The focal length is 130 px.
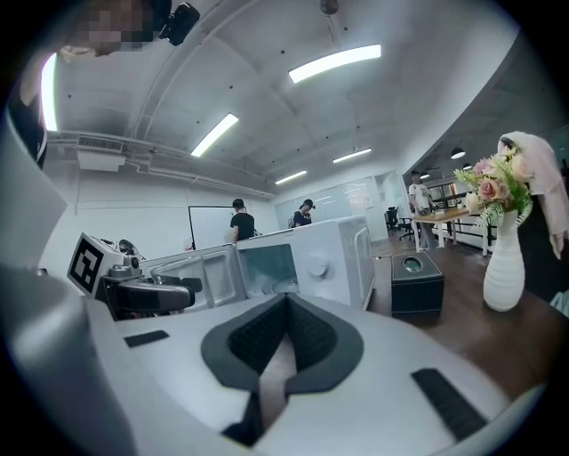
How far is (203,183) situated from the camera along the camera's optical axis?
10.614 ft

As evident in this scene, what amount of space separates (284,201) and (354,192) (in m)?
2.993

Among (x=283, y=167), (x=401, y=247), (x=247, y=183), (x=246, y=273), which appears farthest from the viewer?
(x=283, y=167)

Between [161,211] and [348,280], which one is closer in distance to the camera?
[348,280]

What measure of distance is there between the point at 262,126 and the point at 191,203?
2.816 meters

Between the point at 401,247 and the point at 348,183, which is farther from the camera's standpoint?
the point at 348,183

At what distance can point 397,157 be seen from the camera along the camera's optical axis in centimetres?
370.0

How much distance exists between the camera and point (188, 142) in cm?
267.6

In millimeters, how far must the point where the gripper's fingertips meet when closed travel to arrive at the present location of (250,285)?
483

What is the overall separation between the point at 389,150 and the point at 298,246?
235.23 inches

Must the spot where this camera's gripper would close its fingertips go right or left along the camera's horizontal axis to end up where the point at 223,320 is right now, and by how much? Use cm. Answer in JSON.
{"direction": "left", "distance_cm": 2.7}

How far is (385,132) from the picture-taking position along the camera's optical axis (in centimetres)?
344.6

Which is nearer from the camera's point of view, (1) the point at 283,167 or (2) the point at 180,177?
(2) the point at 180,177

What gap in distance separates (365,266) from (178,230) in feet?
12.616

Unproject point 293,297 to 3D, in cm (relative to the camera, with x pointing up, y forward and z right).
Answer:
(-5.6, 10.0, 0.6)

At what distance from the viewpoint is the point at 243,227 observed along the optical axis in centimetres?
226.4

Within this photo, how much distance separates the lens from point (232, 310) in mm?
71

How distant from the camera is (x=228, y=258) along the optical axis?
0.494 m

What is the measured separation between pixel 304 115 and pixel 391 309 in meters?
4.087

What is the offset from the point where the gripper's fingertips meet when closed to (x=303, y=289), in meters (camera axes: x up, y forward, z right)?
(-0.099, 0.203, 0.049)

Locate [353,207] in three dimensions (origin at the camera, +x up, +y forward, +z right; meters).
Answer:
(0.755, 4.784, 2.552)

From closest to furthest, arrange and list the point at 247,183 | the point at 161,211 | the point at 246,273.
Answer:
the point at 246,273
the point at 161,211
the point at 247,183

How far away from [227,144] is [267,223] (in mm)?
3241

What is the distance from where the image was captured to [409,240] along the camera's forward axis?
309.8cm

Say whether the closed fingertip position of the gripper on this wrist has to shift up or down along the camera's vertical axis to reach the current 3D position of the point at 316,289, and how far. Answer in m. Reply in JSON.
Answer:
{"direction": "down", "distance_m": 0.071}

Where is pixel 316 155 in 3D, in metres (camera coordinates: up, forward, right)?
(2.824, 4.808, 1.189)

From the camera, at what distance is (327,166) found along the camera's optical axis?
16.800ft
